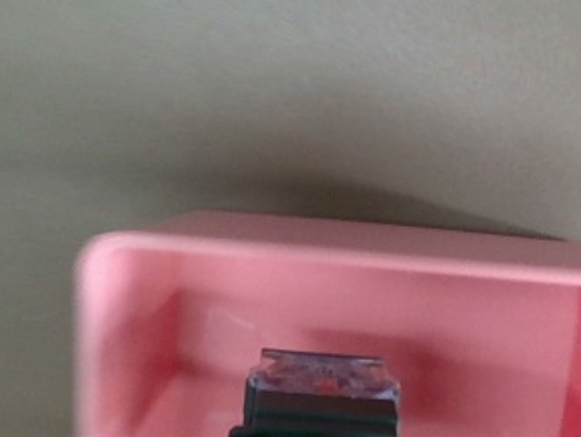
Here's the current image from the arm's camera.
viewer distance to the point at (232, 269) = 23.9 centimeters
the point at (443, 233) observed depth = 22.7 centimeters
camera distance the point at (464, 396) minus the point at (96, 432) = 6.7 centimeters
the point at (389, 292) distance from lens = 23.8 centimeters
measured distance the point at (464, 396) to the point at (232, 269) = 8.5 centimeters
the point at (377, 231) z-depth = 21.9 centimeters
range to the point at (0, 277) = 24.5 centimeters
